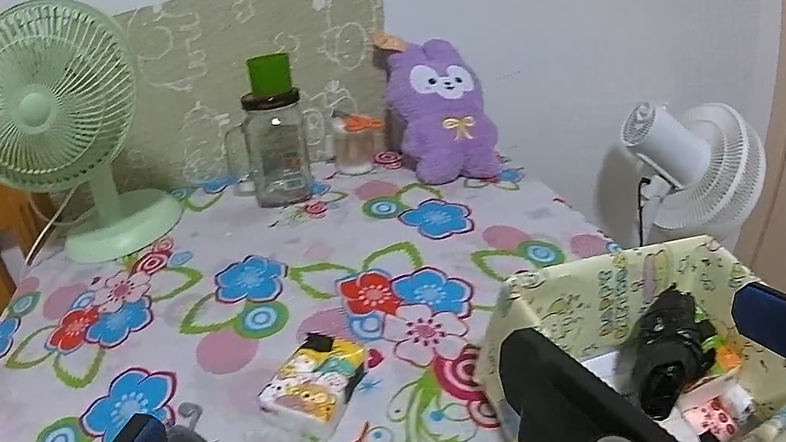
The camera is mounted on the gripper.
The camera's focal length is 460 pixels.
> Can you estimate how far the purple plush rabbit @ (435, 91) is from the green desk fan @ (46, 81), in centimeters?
about 46.2cm
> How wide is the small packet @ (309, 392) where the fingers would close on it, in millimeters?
about 51mm
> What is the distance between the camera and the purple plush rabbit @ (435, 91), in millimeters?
about 561mm
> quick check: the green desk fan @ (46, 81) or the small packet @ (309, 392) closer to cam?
the small packet
